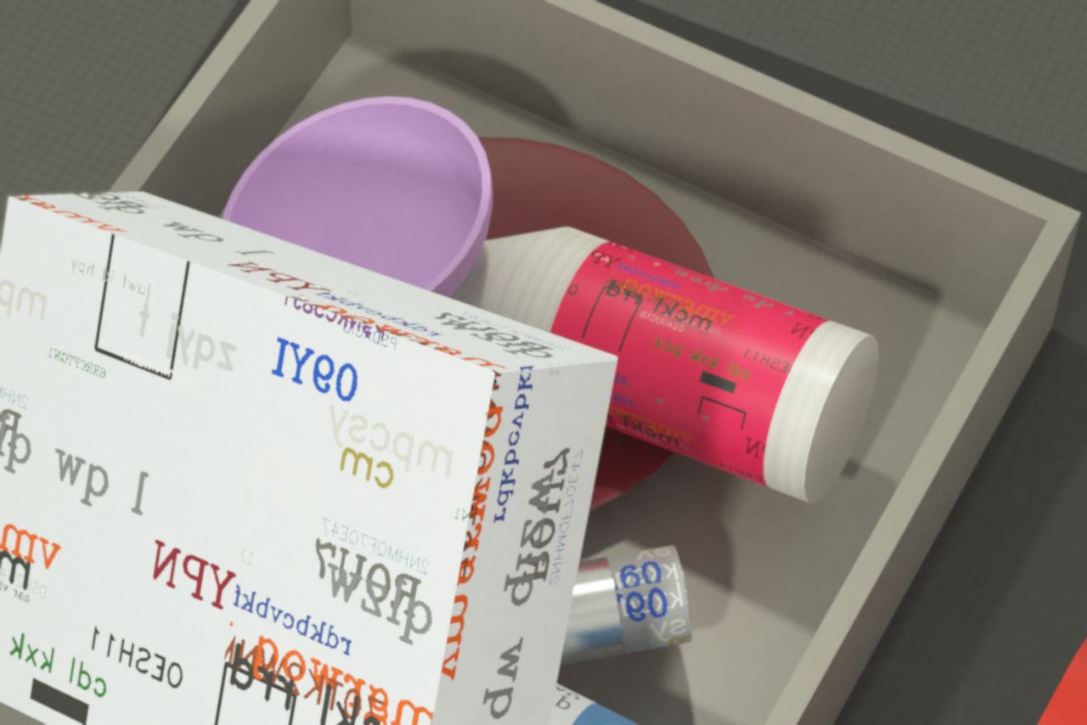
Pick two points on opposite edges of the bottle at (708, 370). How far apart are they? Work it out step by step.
Real size ≈ 14.7 cm
Edge pixels: (464, 279), (861, 427)
Apparent size = √((861 - 464)² + (427 - 279)²) = 424 px
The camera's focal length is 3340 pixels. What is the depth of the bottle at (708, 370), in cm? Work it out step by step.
Distance from the camera = focal length · real size / apparent size = 3340 · 14.7 / 424 = 115.8 cm
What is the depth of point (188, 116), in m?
1.18
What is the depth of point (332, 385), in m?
0.96
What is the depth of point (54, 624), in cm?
104.0
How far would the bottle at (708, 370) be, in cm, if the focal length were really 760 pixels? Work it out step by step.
Distance from the camera = focal length · real size / apparent size = 760 · 14.7 / 424 = 26.3 cm
